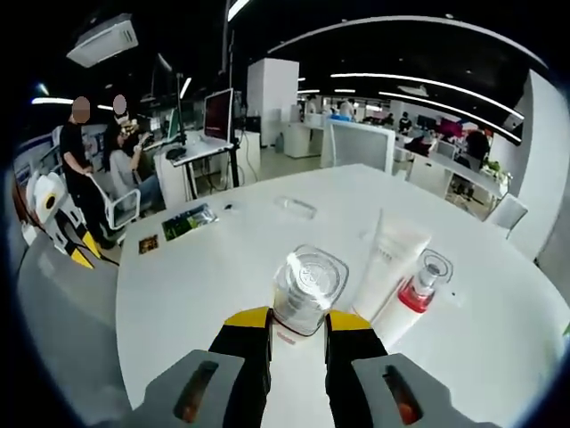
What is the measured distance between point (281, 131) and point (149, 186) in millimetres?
3242

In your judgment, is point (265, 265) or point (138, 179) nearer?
point (265, 265)

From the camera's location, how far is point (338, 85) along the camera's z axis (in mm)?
4406

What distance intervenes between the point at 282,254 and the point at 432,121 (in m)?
5.460

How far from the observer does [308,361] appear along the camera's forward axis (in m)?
0.202

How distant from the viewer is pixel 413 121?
395.9cm

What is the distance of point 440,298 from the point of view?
0.894 feet

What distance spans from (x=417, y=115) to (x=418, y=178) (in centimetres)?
376.0

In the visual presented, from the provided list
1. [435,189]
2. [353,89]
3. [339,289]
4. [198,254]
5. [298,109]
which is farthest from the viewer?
[353,89]

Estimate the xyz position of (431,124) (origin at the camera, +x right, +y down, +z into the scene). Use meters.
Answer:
(3.542, -2.614, 3.491)

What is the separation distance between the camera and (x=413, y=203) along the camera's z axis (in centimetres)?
61.7

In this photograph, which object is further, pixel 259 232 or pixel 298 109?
pixel 298 109

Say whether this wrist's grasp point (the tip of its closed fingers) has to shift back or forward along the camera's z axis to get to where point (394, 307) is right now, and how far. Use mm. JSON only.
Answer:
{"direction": "forward", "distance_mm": 35}

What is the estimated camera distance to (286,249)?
1.284 ft

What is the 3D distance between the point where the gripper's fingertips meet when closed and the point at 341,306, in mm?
180

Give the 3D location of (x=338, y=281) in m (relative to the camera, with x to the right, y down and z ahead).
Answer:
(0.018, 0.025, 0.078)

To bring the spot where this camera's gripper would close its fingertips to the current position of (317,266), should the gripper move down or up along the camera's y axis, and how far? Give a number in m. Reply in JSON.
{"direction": "up", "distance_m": 0.037}

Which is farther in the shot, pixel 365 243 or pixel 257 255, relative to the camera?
pixel 365 243

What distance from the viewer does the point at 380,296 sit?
0.190 meters

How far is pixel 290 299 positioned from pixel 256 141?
2.140 m

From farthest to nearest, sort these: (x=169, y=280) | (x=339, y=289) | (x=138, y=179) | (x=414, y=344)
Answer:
(x=138, y=179)
(x=169, y=280)
(x=414, y=344)
(x=339, y=289)

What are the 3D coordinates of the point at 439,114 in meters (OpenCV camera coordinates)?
(3.855, -2.951, 3.331)

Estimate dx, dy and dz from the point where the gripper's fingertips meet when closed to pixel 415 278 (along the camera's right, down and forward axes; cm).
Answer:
(10.1, -0.4, 2.0)

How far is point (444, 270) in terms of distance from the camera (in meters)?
0.127

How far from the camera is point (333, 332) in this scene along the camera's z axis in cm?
7.7

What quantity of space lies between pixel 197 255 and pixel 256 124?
4442 mm

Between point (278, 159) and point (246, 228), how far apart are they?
3.442m
